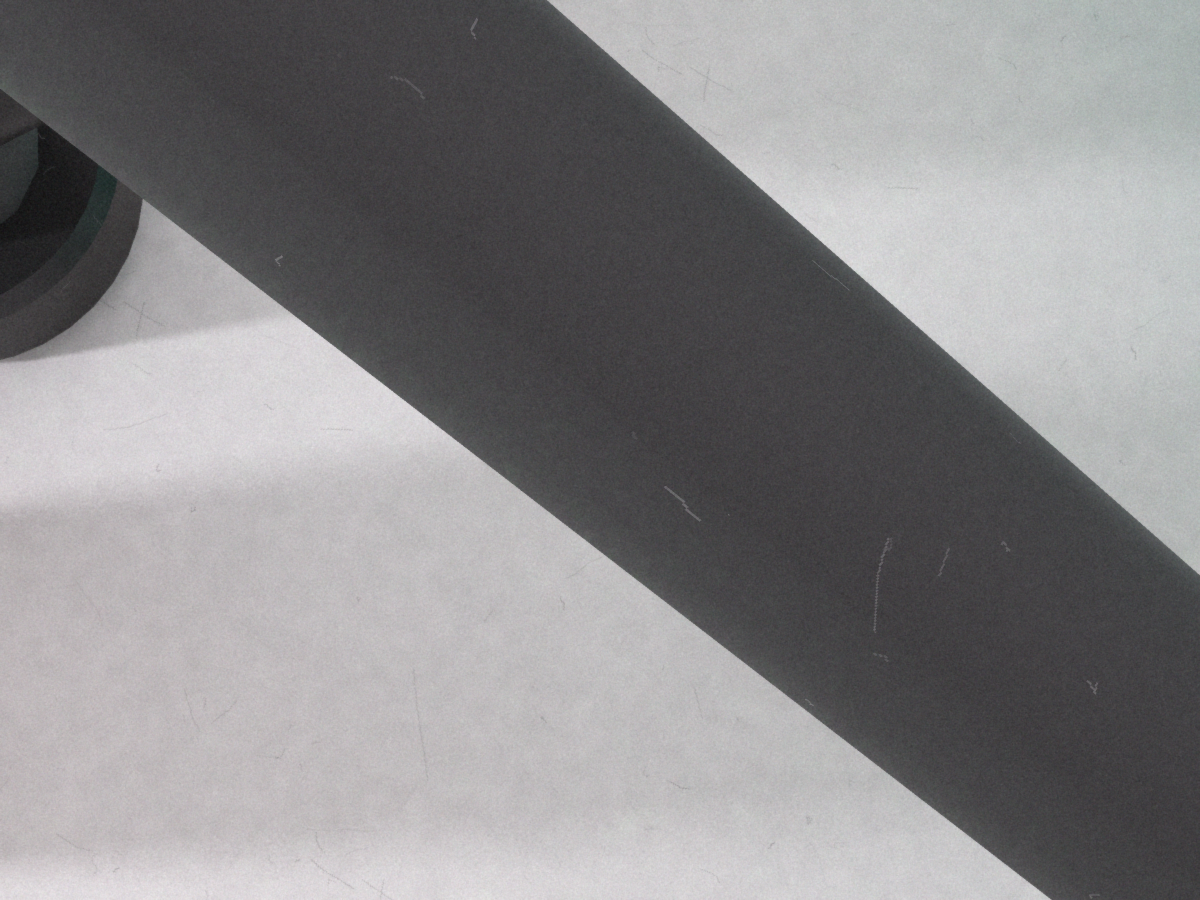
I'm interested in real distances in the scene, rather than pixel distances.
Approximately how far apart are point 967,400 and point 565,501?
5.6 centimetres

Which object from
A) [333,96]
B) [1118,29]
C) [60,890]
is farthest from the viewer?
[1118,29]

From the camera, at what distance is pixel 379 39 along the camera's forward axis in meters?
0.26

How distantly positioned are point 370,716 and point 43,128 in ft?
0.53

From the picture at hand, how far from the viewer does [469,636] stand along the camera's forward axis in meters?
0.54

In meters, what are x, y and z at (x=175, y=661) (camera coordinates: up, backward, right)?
(-0.051, -0.535, -0.102)

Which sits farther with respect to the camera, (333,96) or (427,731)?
(427,731)

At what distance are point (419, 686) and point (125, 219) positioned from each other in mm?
135

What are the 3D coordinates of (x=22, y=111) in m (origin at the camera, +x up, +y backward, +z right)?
(0.070, -0.460, -0.120)

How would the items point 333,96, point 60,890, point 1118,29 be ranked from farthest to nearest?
1. point 1118,29
2. point 60,890
3. point 333,96

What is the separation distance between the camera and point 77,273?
53.0 cm

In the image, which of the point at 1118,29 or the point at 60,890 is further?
the point at 1118,29

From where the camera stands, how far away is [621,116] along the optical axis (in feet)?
0.90

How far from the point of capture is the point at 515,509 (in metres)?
0.54

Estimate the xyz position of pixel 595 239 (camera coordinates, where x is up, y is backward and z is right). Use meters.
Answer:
(0.025, -0.267, -0.001)

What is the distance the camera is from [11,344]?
1.772 ft

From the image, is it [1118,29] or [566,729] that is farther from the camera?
[1118,29]

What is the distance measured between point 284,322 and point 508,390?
290 mm

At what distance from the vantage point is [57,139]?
52.9 centimetres

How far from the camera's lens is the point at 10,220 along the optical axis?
52.4 cm

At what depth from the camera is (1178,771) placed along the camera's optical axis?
30.6 centimetres

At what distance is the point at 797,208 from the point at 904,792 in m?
0.15
